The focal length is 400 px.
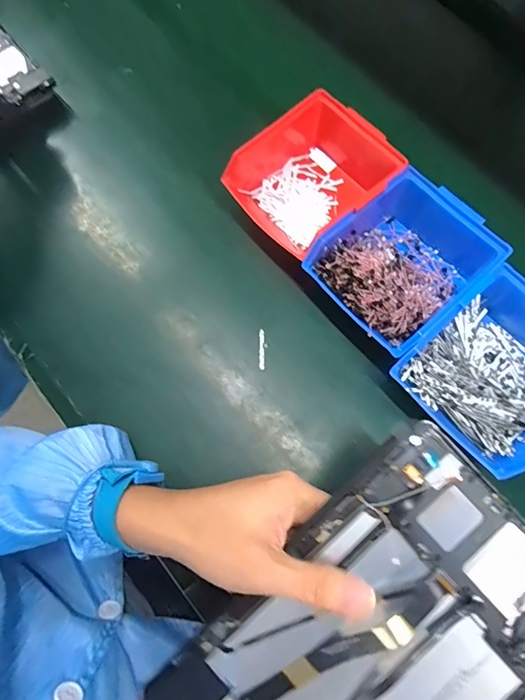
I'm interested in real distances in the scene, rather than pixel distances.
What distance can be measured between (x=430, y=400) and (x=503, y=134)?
30.05 inches

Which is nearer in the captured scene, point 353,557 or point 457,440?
point 353,557

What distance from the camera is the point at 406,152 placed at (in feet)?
2.613

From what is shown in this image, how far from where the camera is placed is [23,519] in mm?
271

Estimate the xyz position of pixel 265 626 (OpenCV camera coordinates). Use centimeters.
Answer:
(0.2, 16.6, 24.1)

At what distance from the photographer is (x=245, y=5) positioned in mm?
541

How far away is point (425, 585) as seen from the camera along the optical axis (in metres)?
0.234

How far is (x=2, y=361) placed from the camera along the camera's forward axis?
0.614 meters

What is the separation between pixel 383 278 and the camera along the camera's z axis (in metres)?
0.363

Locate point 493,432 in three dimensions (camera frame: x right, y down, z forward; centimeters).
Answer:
(19.0, 6.8, 33.1)

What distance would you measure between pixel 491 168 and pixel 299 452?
859mm

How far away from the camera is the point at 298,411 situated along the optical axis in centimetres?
36.4

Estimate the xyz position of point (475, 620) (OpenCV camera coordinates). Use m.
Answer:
(0.125, 0.159, 0.236)

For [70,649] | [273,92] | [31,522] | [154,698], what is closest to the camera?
[154,698]

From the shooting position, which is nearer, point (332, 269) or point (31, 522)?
point (31, 522)

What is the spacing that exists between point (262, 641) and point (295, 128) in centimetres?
44.2

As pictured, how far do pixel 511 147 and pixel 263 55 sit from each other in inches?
22.76

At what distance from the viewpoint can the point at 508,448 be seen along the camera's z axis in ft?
1.061

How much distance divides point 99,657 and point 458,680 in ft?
0.871

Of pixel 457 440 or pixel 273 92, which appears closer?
pixel 457 440

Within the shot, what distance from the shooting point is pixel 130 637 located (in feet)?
1.208

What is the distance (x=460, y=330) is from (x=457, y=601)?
8.95 inches

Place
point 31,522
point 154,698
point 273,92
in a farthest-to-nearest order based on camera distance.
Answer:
point 273,92, point 31,522, point 154,698
